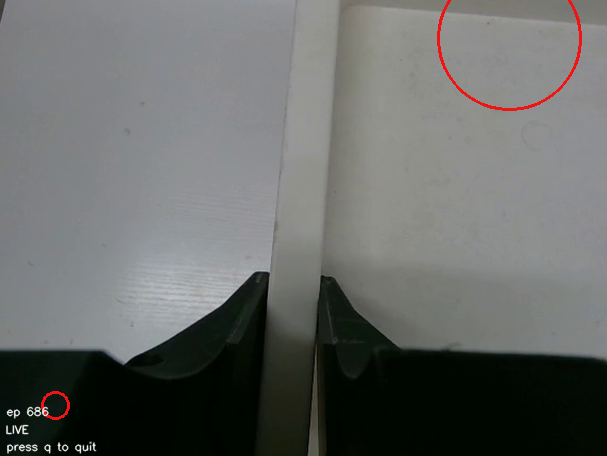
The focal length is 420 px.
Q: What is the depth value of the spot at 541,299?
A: 160 mm.
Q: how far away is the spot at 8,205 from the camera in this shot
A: 409 mm.
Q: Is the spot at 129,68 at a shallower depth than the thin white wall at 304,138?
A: No.
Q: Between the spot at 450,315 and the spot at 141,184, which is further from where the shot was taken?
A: The spot at 141,184.
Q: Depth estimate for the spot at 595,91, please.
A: 178 mm.
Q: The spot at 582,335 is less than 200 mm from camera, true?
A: Yes.
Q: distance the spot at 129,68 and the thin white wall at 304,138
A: 382 mm.
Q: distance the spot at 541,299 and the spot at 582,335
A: 20 mm.
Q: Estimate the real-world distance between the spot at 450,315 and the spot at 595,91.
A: 117 mm.
